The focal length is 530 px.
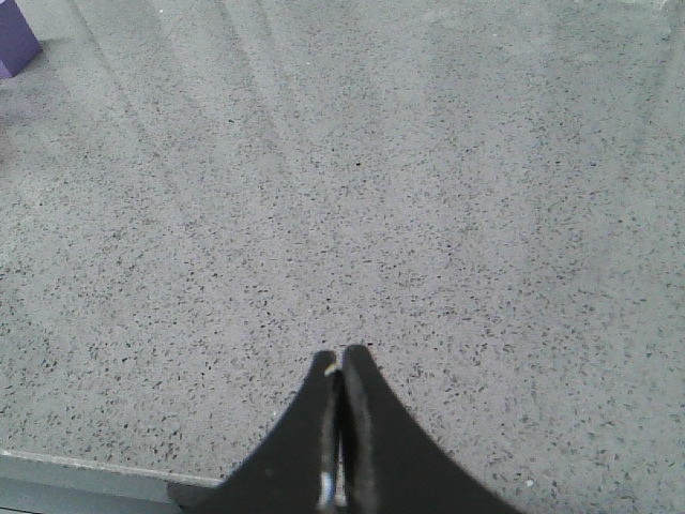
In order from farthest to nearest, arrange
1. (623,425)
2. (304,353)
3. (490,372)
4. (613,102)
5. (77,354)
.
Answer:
(613,102), (77,354), (304,353), (490,372), (623,425)

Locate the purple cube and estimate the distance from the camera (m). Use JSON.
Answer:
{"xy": [16, 40], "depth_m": 0.549}

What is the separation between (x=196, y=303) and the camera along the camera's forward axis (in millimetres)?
303

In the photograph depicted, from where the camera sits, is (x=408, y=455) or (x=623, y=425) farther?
(x=623, y=425)

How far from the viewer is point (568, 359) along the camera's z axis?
245mm

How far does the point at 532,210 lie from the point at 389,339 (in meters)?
0.121

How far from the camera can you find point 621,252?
28.1cm

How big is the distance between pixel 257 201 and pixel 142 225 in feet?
0.259

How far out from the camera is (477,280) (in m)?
0.284

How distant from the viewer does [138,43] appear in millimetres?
563

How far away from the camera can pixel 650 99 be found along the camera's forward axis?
1.198 feet

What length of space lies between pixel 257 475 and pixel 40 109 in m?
0.526

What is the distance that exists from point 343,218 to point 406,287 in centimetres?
6.9

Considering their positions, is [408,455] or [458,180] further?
[458,180]

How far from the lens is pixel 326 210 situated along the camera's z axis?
33.9cm

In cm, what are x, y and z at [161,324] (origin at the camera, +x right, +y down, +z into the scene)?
(-10.0, 4.5, 29.7)

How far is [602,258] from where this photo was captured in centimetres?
28.0

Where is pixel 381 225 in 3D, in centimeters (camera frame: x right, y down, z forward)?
(2.6, -1.2, 32.3)
